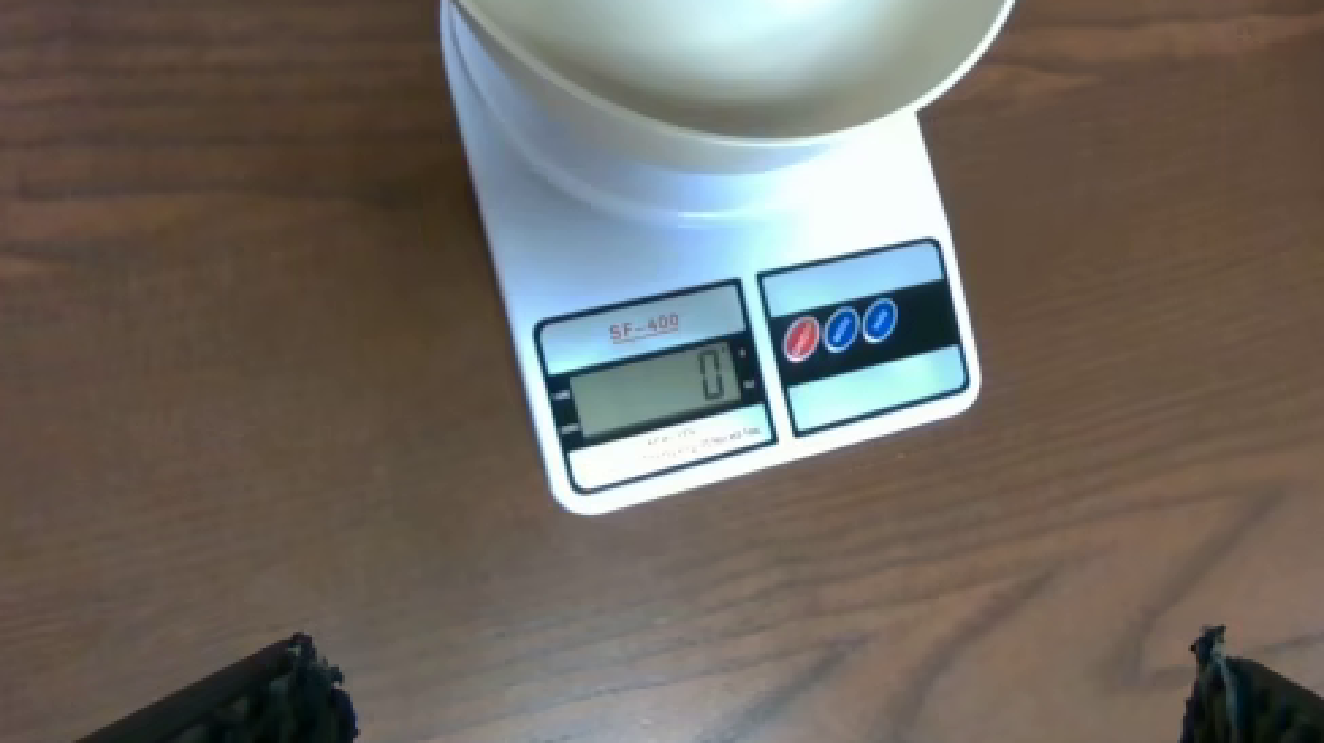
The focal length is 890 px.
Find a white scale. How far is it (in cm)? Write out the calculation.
Location: (739, 313)
Endpoints: (495, 263), (927, 156)
Apparent size = sqrt((927 - 495)**2 + (263 - 156)**2) = 445 px
True size ~ 15.0 cm
Distance = focal length * true size / apparent size = 890 * 15.0 / 445 = 30.0 cm
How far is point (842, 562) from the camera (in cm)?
30.5
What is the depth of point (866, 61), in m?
0.282
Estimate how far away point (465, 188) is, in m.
0.289
